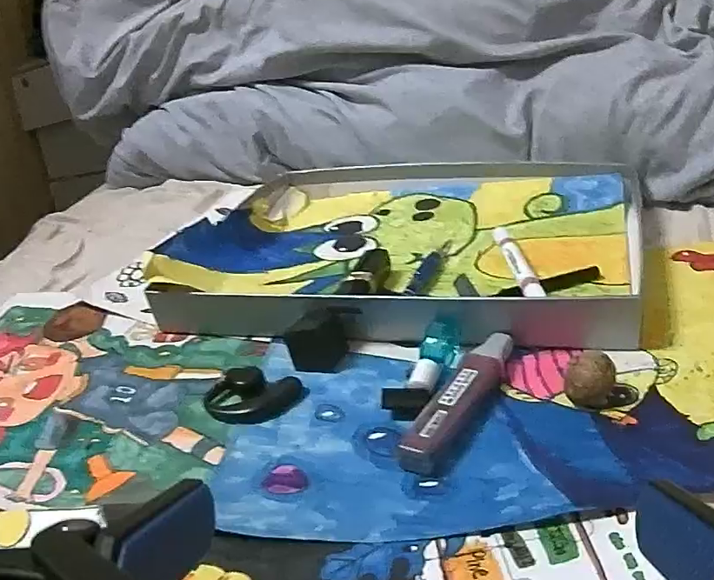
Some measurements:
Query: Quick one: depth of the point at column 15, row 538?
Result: About 0.290 meters.
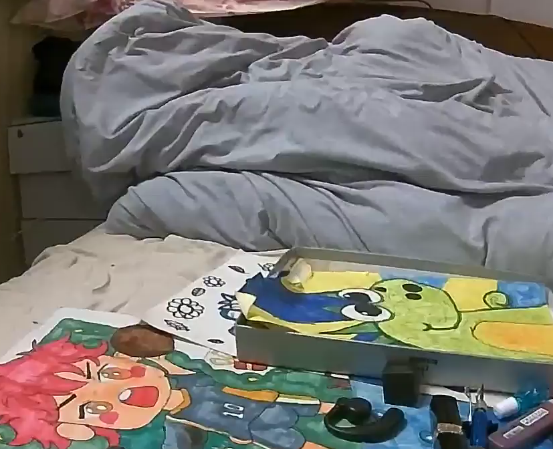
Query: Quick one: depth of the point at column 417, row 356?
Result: About 0.389 meters.
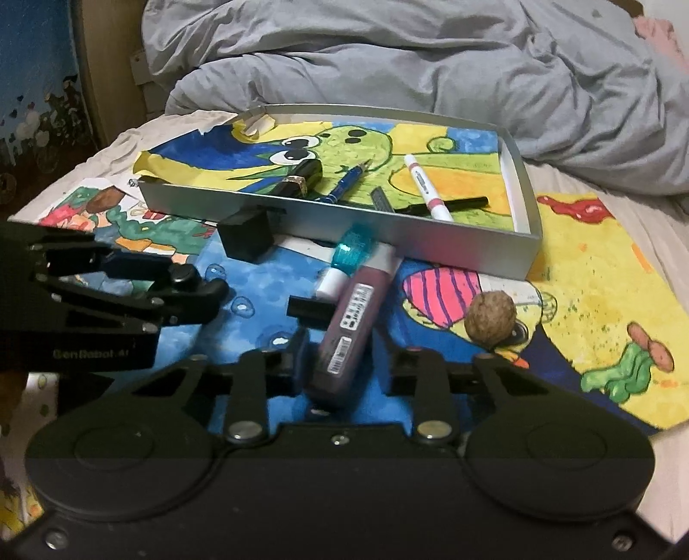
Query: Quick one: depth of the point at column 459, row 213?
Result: About 0.248 meters.
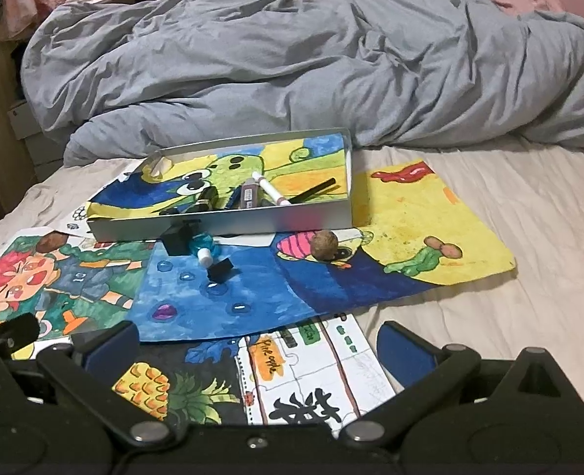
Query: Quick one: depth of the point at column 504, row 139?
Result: About 0.527 meters.
